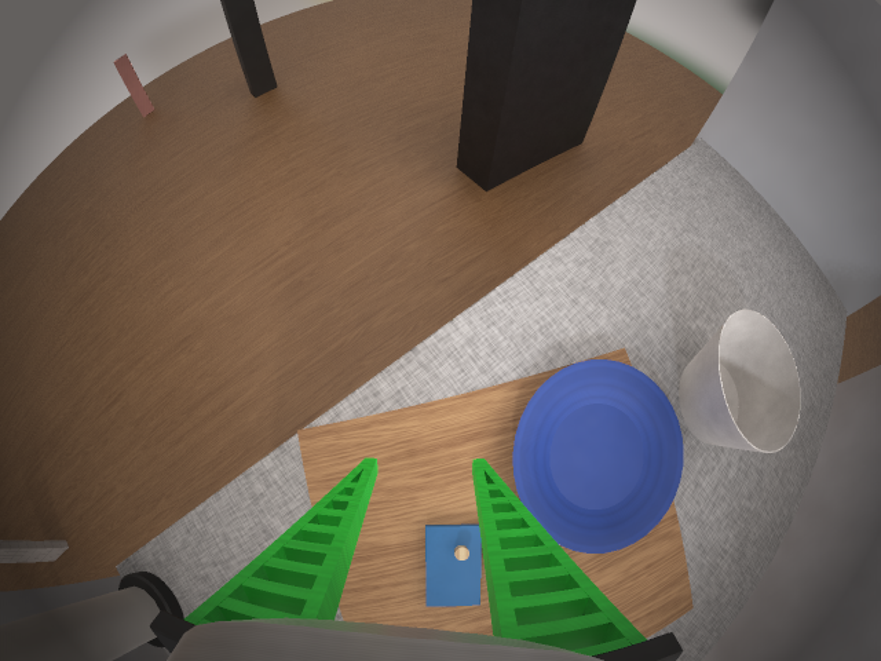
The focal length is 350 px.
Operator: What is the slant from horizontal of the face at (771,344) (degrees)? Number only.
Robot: 77
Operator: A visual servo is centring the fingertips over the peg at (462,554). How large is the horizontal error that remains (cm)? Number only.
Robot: 8
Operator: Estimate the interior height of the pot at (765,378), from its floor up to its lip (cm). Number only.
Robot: 9
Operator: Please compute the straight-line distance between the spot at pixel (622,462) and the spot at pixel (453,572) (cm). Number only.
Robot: 19
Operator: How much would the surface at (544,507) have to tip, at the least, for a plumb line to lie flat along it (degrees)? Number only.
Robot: 61
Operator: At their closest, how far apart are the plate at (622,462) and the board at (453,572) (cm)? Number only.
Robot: 4
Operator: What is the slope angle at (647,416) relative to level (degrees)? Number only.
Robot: 26
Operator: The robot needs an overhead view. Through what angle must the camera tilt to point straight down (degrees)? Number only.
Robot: 23
